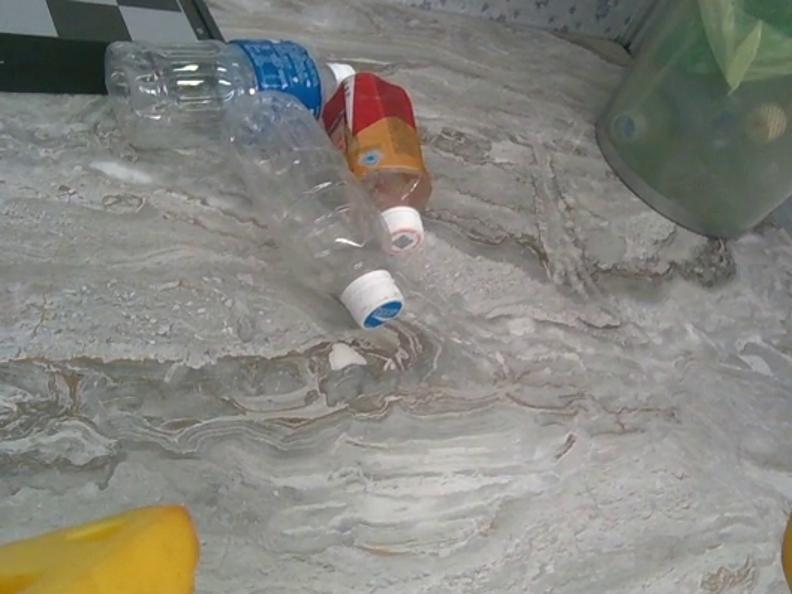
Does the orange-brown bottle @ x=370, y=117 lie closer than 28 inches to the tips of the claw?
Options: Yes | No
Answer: Yes
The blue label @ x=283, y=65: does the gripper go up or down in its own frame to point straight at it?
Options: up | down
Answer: up
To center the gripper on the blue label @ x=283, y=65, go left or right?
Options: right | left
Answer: left
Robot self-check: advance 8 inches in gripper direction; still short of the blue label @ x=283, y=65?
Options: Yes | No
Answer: Yes
